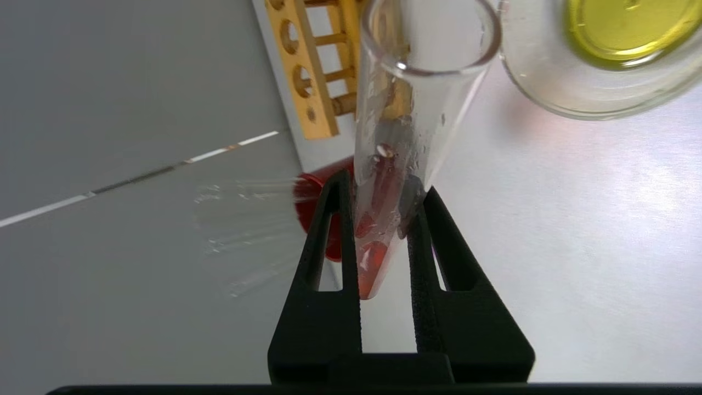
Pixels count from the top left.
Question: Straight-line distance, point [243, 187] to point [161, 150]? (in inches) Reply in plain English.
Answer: That's roughly 4.0 in.

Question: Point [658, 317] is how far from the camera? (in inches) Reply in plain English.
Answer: Roughly 8.4 in from the viewpoint.

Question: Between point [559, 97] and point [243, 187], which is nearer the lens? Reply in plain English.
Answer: Going with point [559, 97].

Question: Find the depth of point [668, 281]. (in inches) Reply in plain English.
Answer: About 7.9 in from the camera.

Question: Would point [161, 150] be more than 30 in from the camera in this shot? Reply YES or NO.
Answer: NO

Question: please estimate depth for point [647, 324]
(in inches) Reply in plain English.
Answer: 8.6 in.

